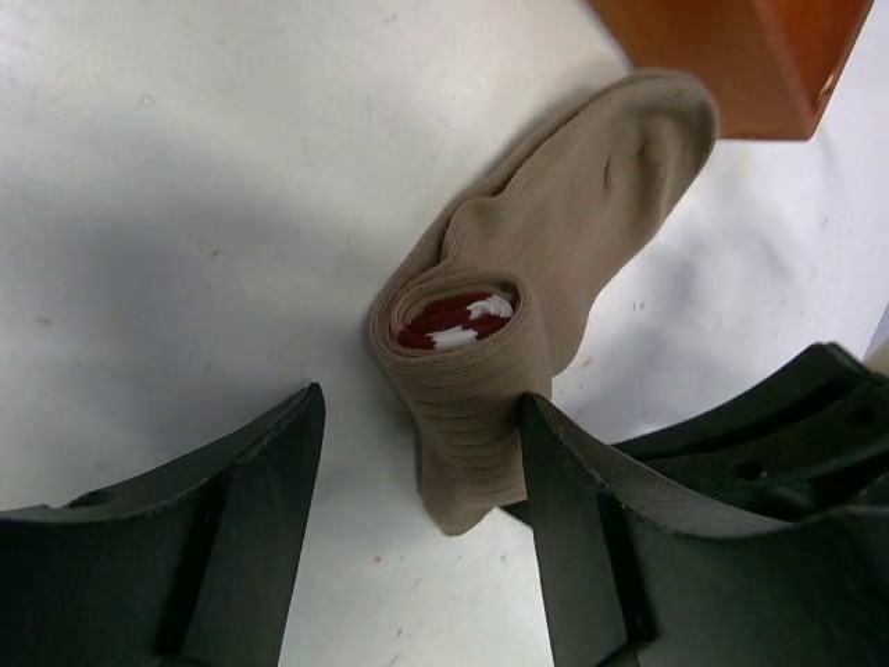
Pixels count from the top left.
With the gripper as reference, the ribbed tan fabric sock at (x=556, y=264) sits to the right.
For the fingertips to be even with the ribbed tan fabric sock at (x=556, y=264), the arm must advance sixty-one millimetres.
